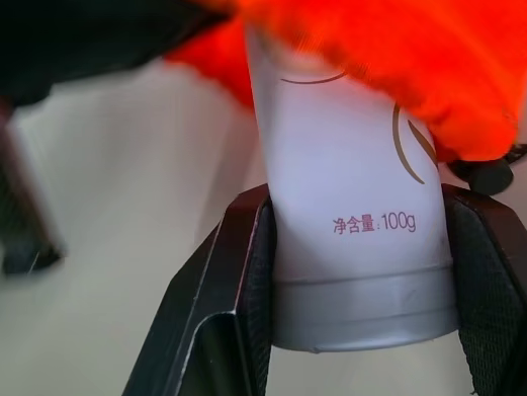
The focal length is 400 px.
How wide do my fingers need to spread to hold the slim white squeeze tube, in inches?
1.4 in
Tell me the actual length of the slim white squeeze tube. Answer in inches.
2.1 in
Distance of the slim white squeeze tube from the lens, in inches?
2.9 in
